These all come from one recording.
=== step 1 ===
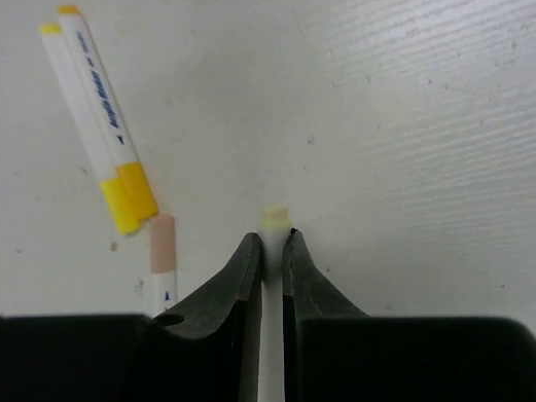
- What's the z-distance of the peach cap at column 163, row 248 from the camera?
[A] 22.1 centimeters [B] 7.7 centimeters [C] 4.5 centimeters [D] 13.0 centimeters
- [A]
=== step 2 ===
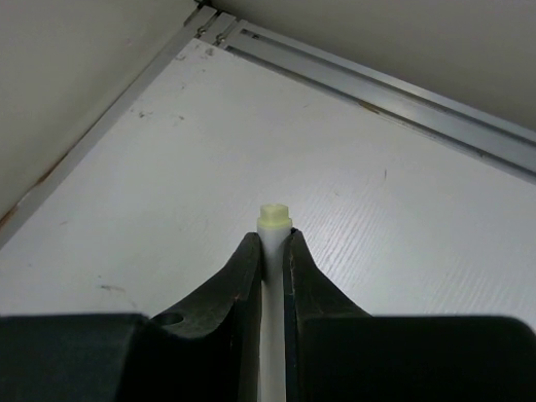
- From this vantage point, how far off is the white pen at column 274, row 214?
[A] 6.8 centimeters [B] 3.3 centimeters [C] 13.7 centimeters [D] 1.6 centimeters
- [C]
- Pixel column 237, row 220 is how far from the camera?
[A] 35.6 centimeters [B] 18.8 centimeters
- [A]
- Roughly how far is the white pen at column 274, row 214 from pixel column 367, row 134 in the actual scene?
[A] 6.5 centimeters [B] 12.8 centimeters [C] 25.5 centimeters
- [C]
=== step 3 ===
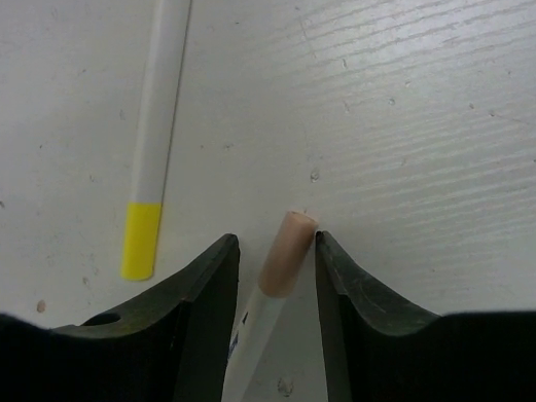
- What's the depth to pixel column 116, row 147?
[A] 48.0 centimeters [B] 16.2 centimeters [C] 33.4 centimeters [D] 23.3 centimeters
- [B]
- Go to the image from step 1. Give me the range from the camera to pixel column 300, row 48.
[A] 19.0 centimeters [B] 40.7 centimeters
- [A]
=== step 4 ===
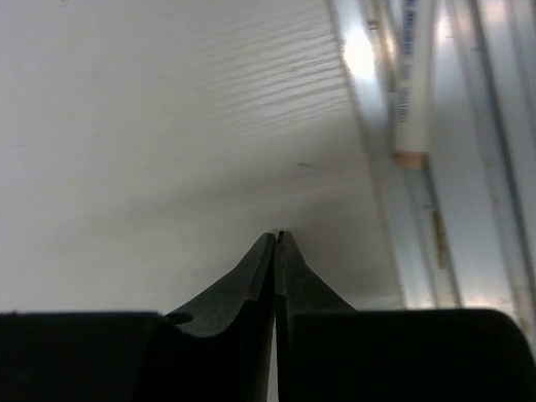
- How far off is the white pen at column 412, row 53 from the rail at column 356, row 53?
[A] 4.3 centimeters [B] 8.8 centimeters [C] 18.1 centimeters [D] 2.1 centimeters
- [D]
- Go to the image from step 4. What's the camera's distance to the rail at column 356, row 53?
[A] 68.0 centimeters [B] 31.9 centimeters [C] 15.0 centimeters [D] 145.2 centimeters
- [C]
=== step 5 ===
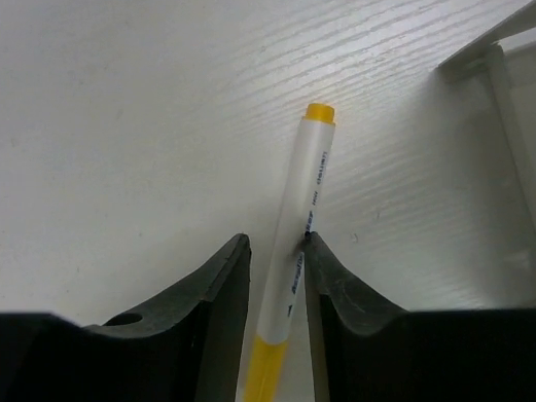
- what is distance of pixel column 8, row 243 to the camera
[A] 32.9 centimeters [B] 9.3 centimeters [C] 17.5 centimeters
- [C]
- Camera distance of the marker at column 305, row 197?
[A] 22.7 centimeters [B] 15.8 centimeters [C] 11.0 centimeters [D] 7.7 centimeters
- [B]
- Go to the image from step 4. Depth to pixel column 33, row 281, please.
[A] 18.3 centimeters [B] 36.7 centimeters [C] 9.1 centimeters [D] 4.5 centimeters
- [A]
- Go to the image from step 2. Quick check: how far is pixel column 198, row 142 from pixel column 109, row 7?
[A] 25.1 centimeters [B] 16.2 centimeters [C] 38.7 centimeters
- [B]
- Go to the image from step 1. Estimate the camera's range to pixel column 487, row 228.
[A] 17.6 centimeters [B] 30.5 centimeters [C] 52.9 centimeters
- [A]
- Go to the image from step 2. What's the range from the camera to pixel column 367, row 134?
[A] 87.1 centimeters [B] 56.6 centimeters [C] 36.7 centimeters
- [C]
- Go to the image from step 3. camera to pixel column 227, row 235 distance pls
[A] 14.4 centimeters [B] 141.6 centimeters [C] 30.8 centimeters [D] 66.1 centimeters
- [A]
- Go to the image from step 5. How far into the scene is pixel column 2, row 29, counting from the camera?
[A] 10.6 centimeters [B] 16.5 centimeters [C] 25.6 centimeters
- [B]
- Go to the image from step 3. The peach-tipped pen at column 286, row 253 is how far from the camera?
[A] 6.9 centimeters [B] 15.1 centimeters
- [B]
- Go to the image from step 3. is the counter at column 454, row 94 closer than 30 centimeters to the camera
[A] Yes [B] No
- [A]
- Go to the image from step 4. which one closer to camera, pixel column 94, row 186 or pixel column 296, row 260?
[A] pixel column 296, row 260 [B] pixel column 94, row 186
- [A]
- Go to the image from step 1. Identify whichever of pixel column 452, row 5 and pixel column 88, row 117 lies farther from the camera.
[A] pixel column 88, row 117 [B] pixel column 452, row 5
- [A]
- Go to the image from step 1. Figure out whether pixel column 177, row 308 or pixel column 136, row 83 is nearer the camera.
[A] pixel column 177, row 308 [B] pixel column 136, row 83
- [A]
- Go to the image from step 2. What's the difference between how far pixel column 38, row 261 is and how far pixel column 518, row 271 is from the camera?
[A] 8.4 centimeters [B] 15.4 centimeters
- [A]
